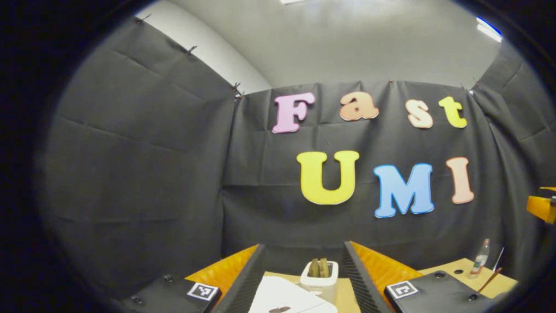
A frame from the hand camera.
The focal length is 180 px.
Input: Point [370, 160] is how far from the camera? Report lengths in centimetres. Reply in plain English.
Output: The z-distance from the camera to point [370, 160] is 86.9 centimetres.
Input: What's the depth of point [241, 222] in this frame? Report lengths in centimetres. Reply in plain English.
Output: Point [241, 222] is at a depth of 104.1 centimetres.
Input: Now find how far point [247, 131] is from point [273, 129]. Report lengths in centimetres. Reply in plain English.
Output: In the real scene, point [273, 129] and point [247, 131] are separated by 22.8 centimetres, point to point.
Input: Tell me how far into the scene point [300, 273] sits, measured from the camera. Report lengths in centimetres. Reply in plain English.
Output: From the viewpoint of this photo, point [300, 273] is 78.9 centimetres away.
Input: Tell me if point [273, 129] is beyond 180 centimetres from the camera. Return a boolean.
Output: false
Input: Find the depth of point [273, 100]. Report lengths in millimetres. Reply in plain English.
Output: In this image, the depth of point [273, 100] is roughly 1341 millimetres.
